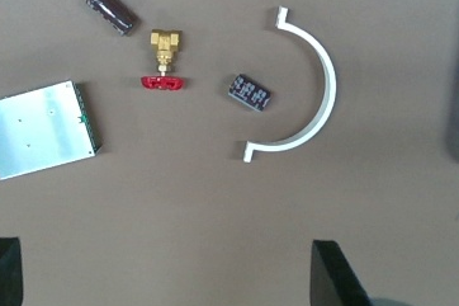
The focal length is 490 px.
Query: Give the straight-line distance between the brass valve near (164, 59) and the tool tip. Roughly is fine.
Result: approximately 18 inches
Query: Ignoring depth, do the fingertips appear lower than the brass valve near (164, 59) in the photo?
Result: yes
